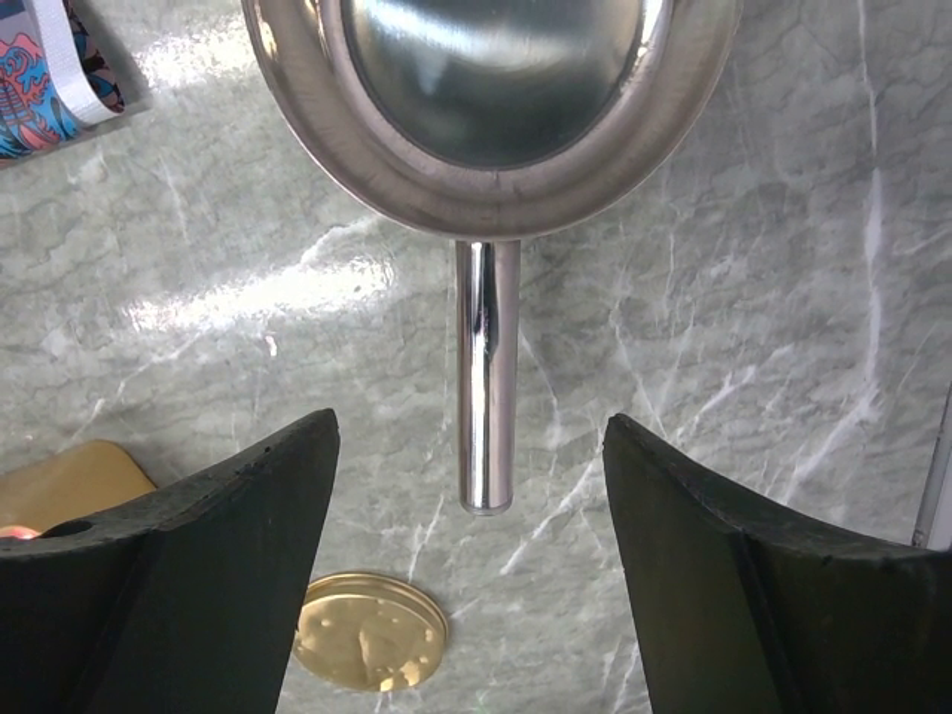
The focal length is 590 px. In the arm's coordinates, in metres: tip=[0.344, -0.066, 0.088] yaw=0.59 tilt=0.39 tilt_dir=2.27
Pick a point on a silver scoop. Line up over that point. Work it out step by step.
Silver scoop: pixel (487, 122)
Spot straight below the gripper: (475, 367)
Gap right in the picture: about 0.002 m
Gap up in the picture: about 0.064 m
Picture right, in the arm's axes = (cos(yaw), sin(yaw)) = (cos(0.59), sin(0.59)) = (0.831, 0.556)
Picture up, in the arm's axes = (-sin(yaw), cos(yaw)) = (-0.556, 0.831)
Move = gap right * picture right + gap up * picture up = 0.002 * (0.831, 0.556) + 0.064 * (-0.556, 0.831) = (-0.034, 0.054) m
Target = tip + move = (0.344, -0.066) + (-0.034, 0.054) = (0.310, -0.012) m
Length of the move = sqrt((-0.034)^2 + 0.054^2) = 0.064 m
Lined up before the move (within 0.02 m)? 0.064 >= 0.02, so no
